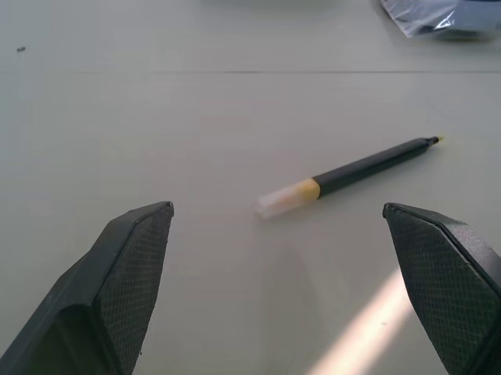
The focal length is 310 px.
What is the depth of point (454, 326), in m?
0.07
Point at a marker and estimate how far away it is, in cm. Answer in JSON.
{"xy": [355, 168], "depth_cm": 18.0}
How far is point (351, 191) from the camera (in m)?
0.18
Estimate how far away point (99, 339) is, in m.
0.06
